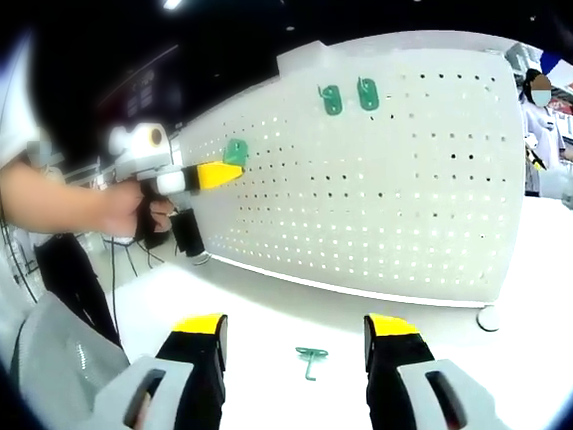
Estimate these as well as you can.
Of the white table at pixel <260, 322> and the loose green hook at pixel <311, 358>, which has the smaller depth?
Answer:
The loose green hook
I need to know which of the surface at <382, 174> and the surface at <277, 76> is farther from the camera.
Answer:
The surface at <277, 76>
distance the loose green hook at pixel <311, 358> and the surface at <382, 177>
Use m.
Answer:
0.256 m
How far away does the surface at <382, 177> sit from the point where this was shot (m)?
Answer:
0.257 m
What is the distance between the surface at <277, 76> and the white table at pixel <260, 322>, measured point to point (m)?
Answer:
3.900 m
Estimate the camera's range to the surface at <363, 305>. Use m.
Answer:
0.311 m
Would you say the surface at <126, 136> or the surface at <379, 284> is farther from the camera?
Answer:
The surface at <379, 284>
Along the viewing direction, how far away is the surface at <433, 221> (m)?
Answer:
0.232 m
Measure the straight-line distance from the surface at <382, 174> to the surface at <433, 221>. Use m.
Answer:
0.096 m
